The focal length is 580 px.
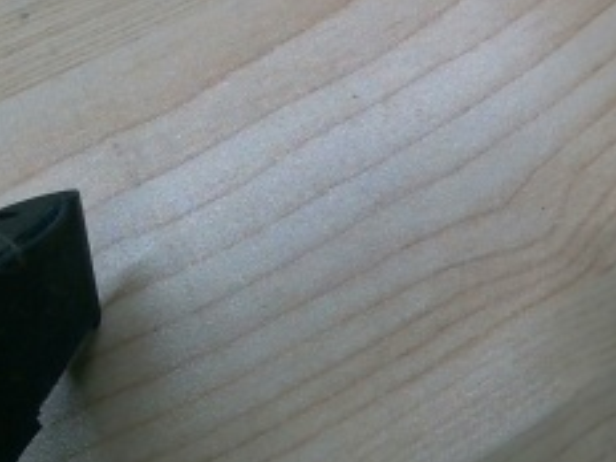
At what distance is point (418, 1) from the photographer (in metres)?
0.119

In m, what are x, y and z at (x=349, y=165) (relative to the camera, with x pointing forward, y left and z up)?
(0.105, -0.008, 0.012)

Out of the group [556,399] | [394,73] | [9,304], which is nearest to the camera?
[9,304]

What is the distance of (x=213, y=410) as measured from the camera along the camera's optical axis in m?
0.091

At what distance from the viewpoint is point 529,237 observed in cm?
9.9

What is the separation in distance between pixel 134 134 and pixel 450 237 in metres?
0.061

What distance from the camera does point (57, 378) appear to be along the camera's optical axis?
7.7 centimetres

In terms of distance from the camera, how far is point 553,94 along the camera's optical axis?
0.109 m

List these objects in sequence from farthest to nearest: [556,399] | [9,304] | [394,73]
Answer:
[394,73] → [556,399] → [9,304]

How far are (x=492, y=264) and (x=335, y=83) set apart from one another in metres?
0.046

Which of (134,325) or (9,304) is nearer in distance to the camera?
(9,304)

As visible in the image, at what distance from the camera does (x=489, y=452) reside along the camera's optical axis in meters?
0.086

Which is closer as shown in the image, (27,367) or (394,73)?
(27,367)

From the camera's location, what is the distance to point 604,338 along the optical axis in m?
0.092

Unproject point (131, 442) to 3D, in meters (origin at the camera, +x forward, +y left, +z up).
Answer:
(0.089, 0.027, -0.032)

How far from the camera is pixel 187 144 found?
0.108m

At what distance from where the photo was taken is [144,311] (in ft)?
0.317

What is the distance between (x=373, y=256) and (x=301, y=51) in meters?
0.045

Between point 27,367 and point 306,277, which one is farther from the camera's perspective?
point 306,277

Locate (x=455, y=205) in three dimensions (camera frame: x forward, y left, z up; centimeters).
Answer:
(10.2, -2.6, 0.4)

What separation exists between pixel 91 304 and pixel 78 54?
0.056m

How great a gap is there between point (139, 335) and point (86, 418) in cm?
1.5

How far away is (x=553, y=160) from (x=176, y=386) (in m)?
0.077
